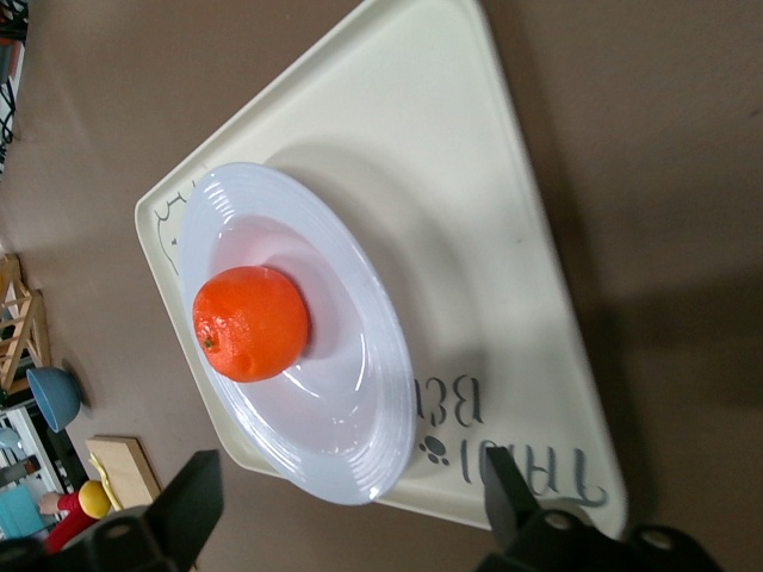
**tcp to the orange along the approach axis, how far
Measure in inches. Answer in JSON.**
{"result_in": 4.4}

**If I want the jaws centered on the orange vertically in the wrist view, how far up or down do I go, in inches? Answer in JSON. Count up as positive.**
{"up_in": 1.0}

**teleop check: sideways distance from claw to the orange, in inches? Answer in JSON. Positive means right.**
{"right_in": -2.6}

